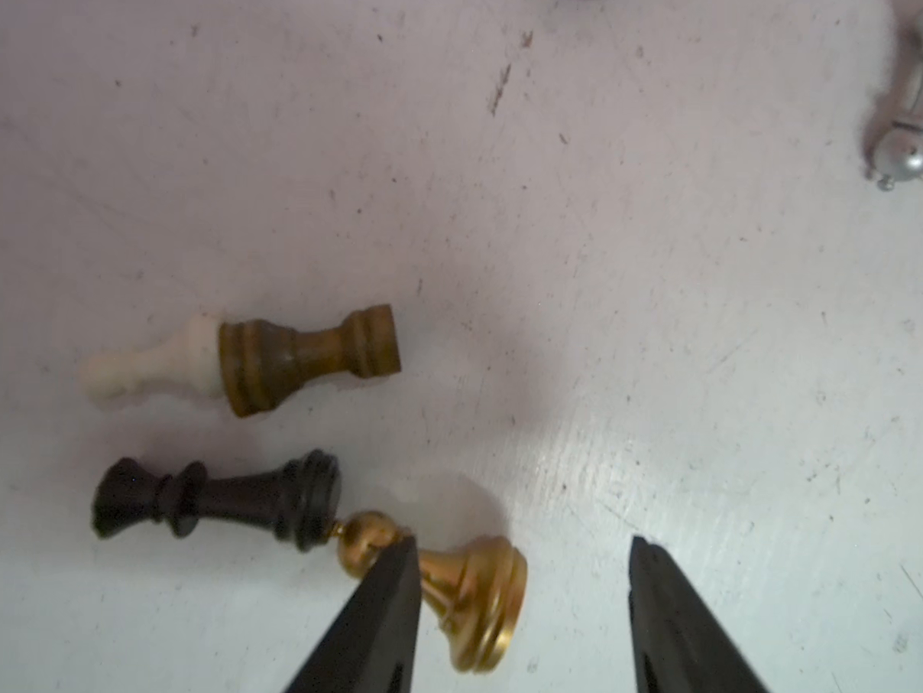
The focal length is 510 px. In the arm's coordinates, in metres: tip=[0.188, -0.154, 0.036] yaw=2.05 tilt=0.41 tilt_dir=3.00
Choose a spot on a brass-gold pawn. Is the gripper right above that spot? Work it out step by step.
Brass-gold pawn: at (473, 596)
Spot straight below the gripper: (490, 493)
Offset right in the picture ≈ -0.006 m
Offset up in the picture ≈ -0.014 m
Picture right, in the arm's axes = (cos(yaw), sin(yaw)) = (cos(2.05), sin(2.05)) = (-0.461, 0.887)
Picture up, in the arm's axes = (-sin(yaw), cos(yaw)) = (-0.887, -0.461)
Move = offset right × picture right + offset up × picture up = -0.006 × (-0.461, 0.887) + (-0.014) × (-0.887, -0.461) = (0.015, 0.001) m
Target = tip + move = (0.188, -0.154) + (0.015, 0.001) = (0.203, -0.153) m
Distance to move = √(0.015² + 0.001²) = 0.015 m
Lined up (within 0.02 m)? 0.015 < 0.02, so yes
